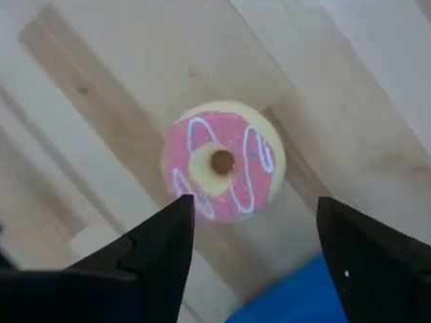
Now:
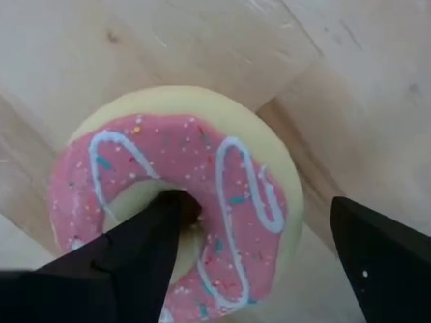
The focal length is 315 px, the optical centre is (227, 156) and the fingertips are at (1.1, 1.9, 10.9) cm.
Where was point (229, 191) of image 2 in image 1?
[248, 150]
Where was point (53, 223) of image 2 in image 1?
[164, 159]
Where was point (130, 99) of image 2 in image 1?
[207, 104]
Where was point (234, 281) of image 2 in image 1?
[247, 198]
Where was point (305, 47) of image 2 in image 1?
[286, 84]
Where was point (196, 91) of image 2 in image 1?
[237, 102]
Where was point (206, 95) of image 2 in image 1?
[241, 104]
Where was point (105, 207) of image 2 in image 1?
[191, 152]
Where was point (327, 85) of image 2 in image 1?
[297, 103]
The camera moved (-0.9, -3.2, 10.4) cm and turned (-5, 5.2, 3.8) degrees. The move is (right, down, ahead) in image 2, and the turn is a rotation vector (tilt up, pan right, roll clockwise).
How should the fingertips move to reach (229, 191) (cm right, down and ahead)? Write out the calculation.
Same point in image 1: (248, 150)
Lens distortion: small
With the camera's turn undone = (248, 150) rotated by (5, -5.2, -3.8) degrees = (218, 122)
Disparity in y = 122 - 191 = -69 px
Pixels from centre = 122 - 156 = -34 px
Depth = (focal length × move down - pixels from centre × move ahead) / disparity = (315 × (-3.2) - (-34) × 10.4) / (-69) = (-1008 - (-353.6)) / (-69) = -654.4 / (-69) = 9.5 cm
Right of the camera = (x - centre x) × depth / focal length = (229 - 227) × 9.5 / 315 = 0.1 cm
Down from the camera = (y - centre y) × depth / focal length = (191 - 156) × 9.5 / 315 = 1.1 cm
From the fingertips = (right, down, depth) - fingertips = (0.1, 1.1, 9.5) - (1.1, 1.9, 10.9) = (-1.0, -0.8, -1.4) cm
Would closing now pinch that exact spot? maybe
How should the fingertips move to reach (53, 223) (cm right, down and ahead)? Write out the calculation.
Same point in image 1: (164, 159)
Lens distortion: small
With the camera's turn undone = (164, 159) rotated by (5, -5.2, -3.8) degrees = (133, 136)
Disparity in y = 136 - 223 = -87 px
Pixels from centre = 136 - 156 = -20 px
Depth = (focal length × move down - pixels from centre × move ahead) / disparity = (315 × (-3.2) - (-20) × 10.4) / (-87) = (-1008 - (-208)) / (-87) = -800 / (-87) = 9.2 cm
Right of the camera = (x - centre x) × depth / focal length = (53 - 227) × 9.2 / 315 = -5.1 cm
Down from the camera = (y - centre y) × depth / focal length = (223 - 156) × 9.2 / 315 = 2.0 cm
From the fingertips = (right, down, depth) - fingertips = (-5.1, 2.0, 9.2) - (1.1, 1.9, 10.9) = (-6.2, 0.1, -1.7) cm
Would closing now pinch that exact spot? no
